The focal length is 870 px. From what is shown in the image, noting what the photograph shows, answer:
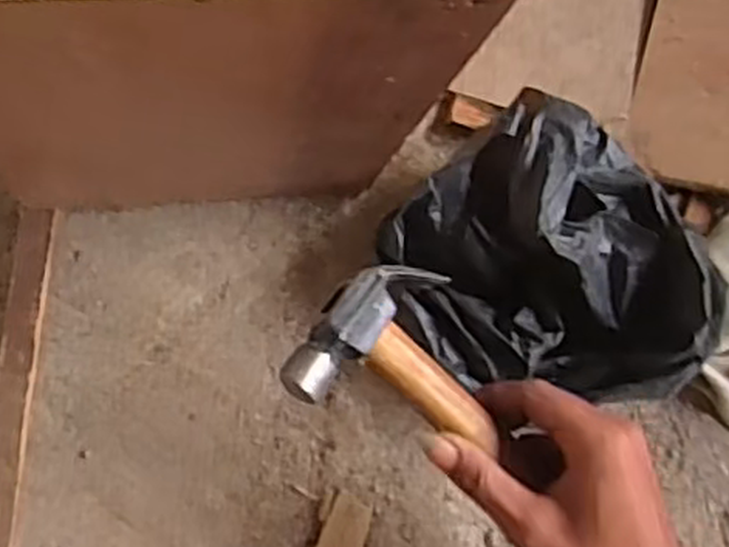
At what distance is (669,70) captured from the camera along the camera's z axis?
594 millimetres

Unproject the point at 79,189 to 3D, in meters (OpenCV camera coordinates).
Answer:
(-0.169, -0.051, 0.509)

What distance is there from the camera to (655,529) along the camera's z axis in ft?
1.43

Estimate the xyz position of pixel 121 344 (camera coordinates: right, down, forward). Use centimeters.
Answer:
(-15.9, 4.4, 57.6)

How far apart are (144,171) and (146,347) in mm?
145

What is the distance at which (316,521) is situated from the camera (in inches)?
22.19

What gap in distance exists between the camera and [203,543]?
22.10 inches

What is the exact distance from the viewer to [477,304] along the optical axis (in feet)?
1.78

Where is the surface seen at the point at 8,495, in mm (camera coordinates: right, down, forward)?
(-203, 122, 511)

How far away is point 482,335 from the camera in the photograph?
530 mm

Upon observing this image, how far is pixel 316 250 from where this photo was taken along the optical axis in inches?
23.08

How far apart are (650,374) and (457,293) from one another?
0.12 meters

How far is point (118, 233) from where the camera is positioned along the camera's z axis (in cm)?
58.4

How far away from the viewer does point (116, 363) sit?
22.63 inches

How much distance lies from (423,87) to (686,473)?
33.5 centimetres

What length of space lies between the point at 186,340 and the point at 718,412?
340 mm
